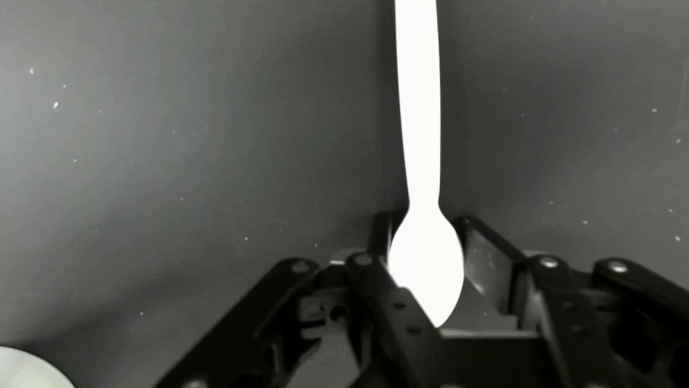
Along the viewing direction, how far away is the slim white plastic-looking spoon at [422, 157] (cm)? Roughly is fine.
Close to 15 cm.
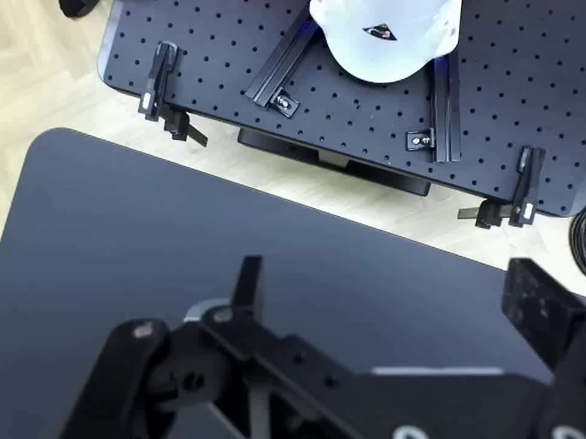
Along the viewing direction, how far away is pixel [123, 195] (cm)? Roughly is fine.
Close to 66 cm.
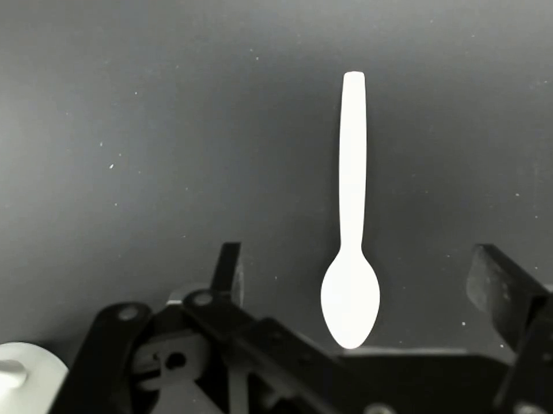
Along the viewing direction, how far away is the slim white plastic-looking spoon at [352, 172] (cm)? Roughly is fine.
Close to 22 cm.
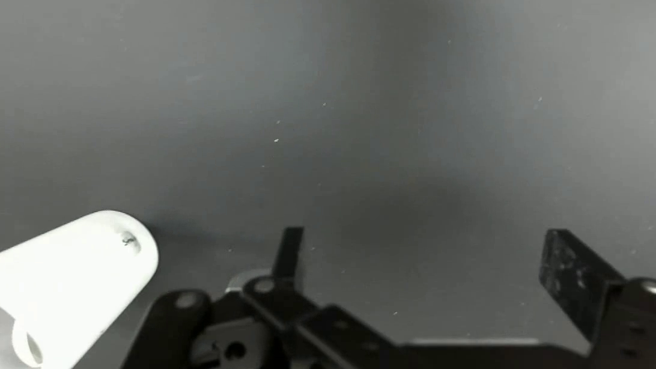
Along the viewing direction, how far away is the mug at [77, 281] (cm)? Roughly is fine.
Close to 26 cm.
